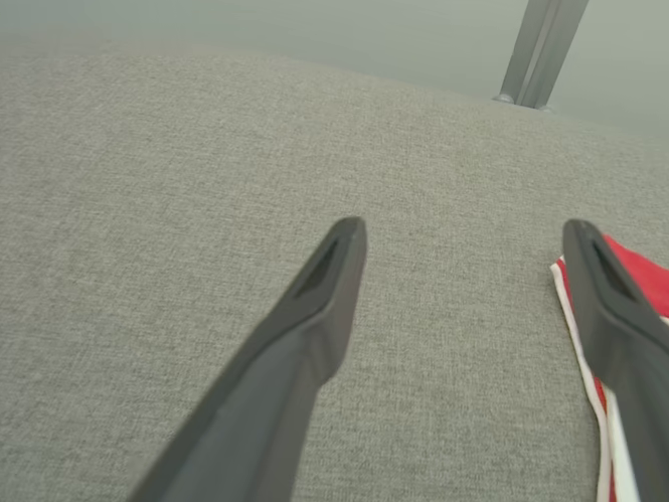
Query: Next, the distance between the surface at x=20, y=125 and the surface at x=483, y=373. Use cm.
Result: 29.7 cm.
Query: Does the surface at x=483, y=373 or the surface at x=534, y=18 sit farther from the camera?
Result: The surface at x=534, y=18.
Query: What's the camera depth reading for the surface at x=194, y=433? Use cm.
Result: 6.8 cm.
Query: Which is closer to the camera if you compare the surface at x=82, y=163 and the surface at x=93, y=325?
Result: The surface at x=93, y=325.
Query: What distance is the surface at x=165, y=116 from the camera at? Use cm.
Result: 33.5 cm.
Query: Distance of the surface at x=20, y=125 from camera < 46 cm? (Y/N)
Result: Y.
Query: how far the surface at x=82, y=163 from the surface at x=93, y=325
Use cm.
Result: 11.2 cm.
